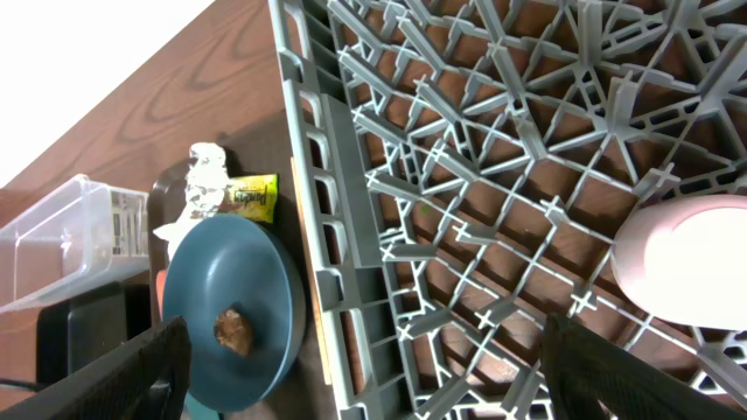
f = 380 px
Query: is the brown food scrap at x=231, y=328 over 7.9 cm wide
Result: No
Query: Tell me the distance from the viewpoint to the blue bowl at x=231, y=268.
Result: Roughly 45.4 cm
